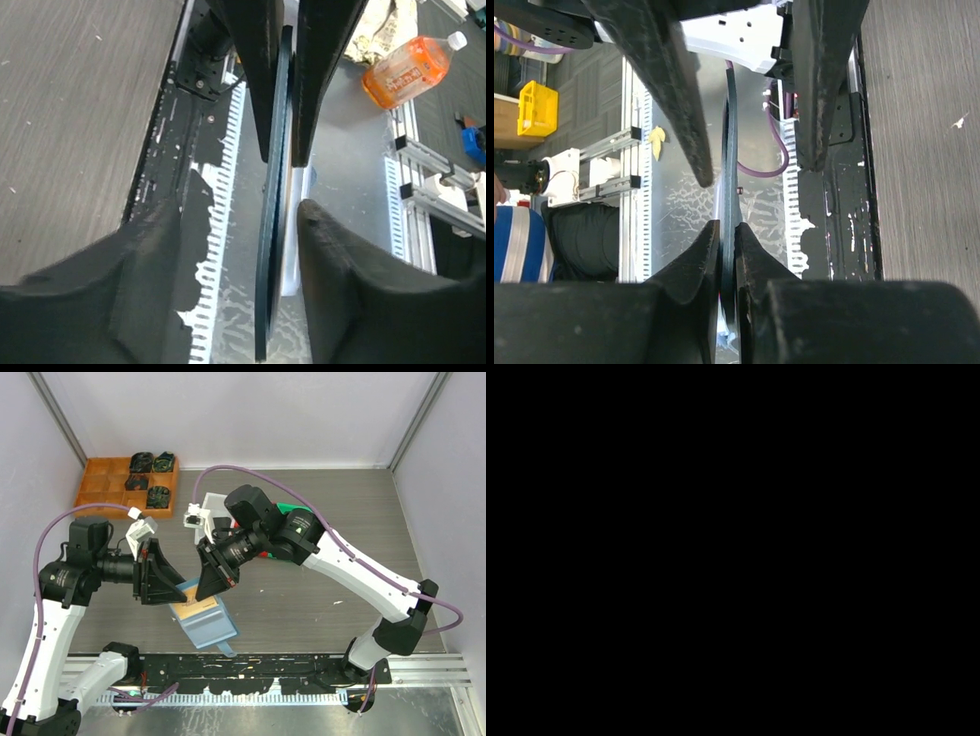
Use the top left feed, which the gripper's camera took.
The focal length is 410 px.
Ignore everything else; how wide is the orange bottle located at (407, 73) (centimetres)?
9.9cm.
